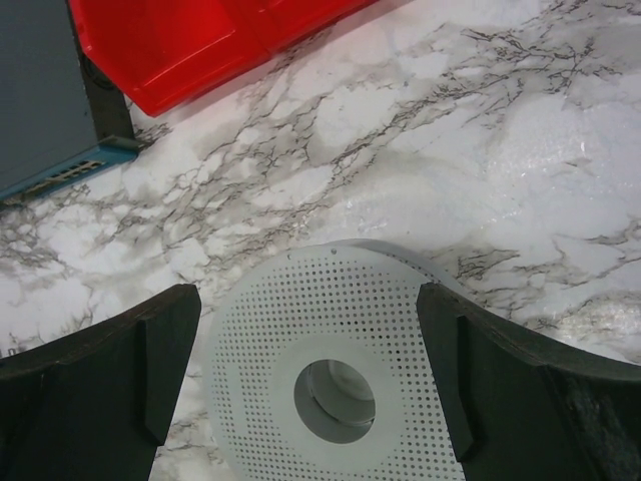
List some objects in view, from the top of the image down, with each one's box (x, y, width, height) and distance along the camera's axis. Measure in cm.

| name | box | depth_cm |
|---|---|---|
| red plastic bin | [70, 0, 200, 115] | 34.3 |
| dark gray box | [0, 0, 140, 205] | 35.3 |
| gray perforated plastic spool | [204, 241, 261, 240] | 23.7 |

